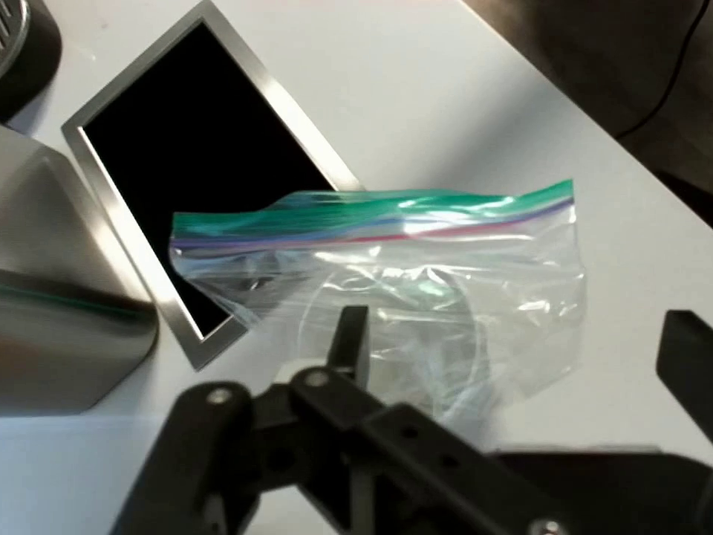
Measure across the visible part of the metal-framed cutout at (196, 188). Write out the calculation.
Physical size ≈ 18.7 cm
Edge pixels: (125, 248), (297, 104)
Apparent size = sqrt((297 - 125)^2 + (248 - 104)^2) = 224 px
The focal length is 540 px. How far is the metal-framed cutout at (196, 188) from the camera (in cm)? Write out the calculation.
Distance from the camera = focal length * physical size / apparent size = 540 * 18.7 / 224 = 45.1 cm
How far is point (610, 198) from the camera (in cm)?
35.9
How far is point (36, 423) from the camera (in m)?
0.447
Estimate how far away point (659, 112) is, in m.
1.206
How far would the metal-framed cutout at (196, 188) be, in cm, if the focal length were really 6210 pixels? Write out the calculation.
Distance from the camera = focal length * physical size / apparent size = 6210 * 18.7 / 224 = 518.4 cm
